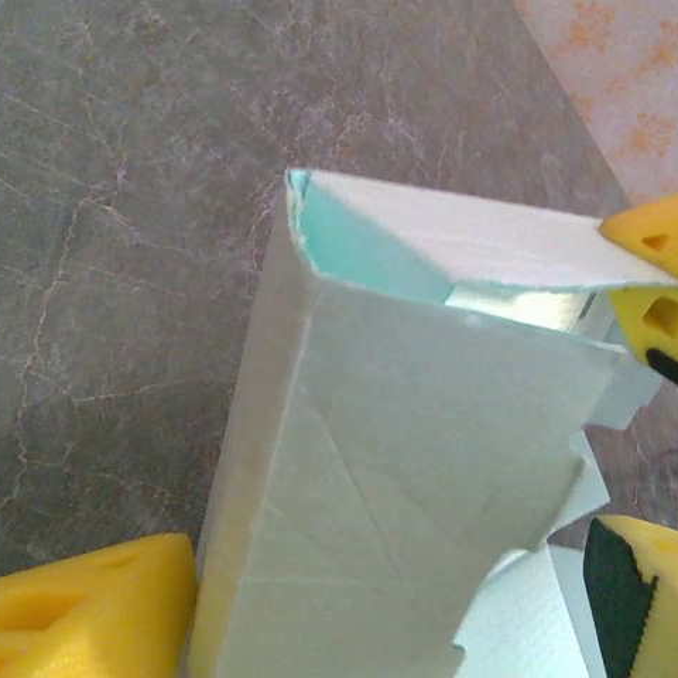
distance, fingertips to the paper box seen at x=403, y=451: 2.8cm
